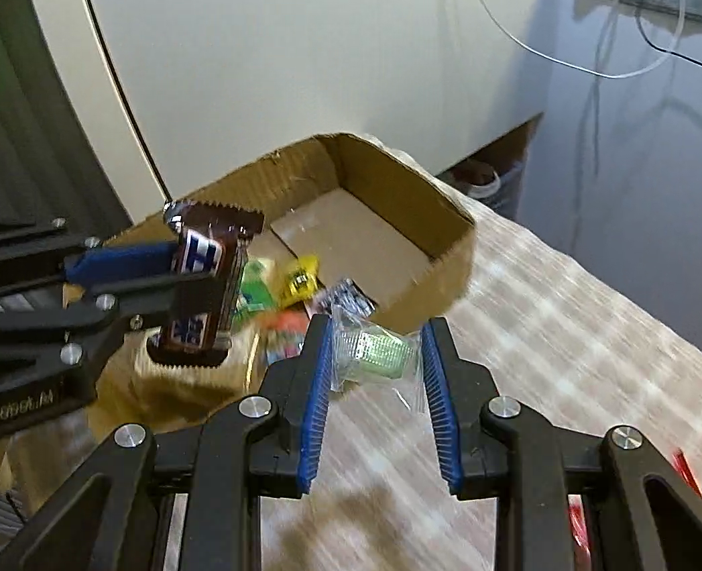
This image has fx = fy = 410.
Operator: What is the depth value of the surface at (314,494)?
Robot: Approx. 217 millimeters.
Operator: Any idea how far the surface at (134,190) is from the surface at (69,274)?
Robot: Approx. 211 millimeters.
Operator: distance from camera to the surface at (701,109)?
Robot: Approx. 392 millimeters.
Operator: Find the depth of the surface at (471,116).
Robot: Approx. 545 millimeters.
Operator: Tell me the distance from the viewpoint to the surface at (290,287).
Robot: Approx. 297 millimeters.
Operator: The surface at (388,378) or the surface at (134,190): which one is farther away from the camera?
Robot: The surface at (134,190).
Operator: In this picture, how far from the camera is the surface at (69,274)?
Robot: Approx. 140 millimeters.
